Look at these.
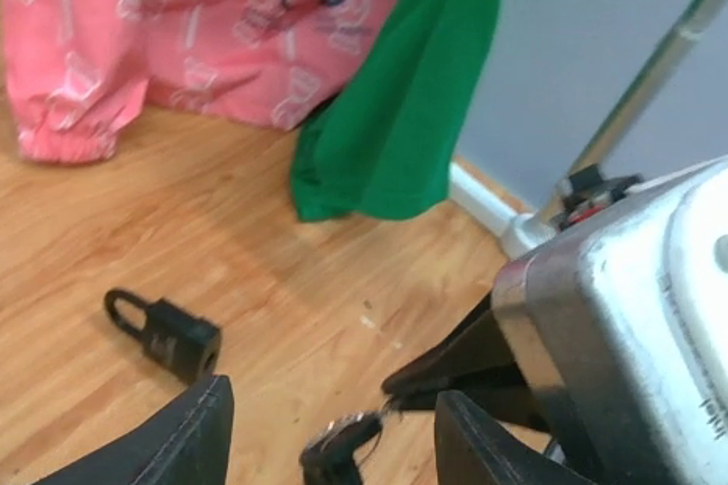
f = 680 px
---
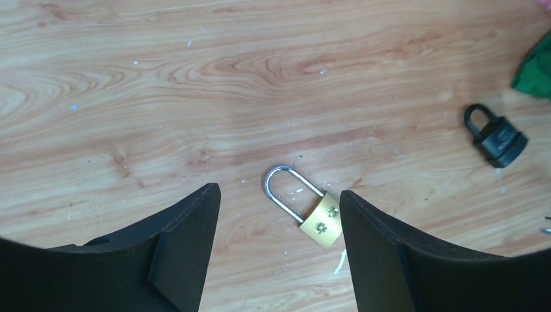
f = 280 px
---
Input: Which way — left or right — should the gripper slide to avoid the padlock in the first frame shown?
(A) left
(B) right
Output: B
